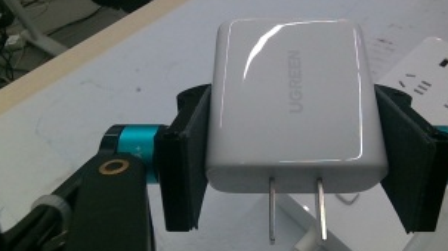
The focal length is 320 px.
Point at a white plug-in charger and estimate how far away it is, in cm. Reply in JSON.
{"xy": [294, 126], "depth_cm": 9.1}
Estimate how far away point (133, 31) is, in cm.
41.4
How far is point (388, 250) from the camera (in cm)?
17.9
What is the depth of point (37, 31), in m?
1.48
